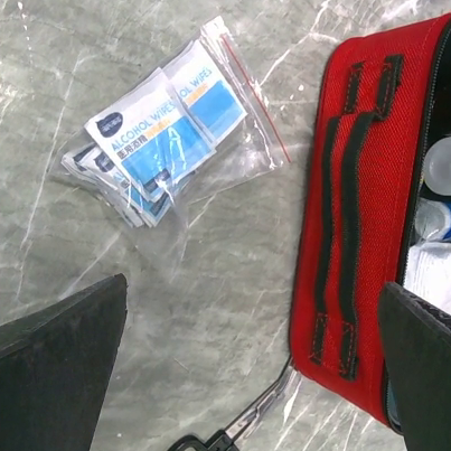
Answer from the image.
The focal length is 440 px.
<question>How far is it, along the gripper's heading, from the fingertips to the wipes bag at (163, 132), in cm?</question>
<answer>9.7 cm</answer>
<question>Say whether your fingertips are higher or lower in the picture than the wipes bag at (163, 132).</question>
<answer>lower</answer>
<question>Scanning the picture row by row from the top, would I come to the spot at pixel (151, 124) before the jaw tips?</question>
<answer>yes</answer>
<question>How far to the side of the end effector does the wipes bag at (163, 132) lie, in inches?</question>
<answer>1.9 in to the left</answer>
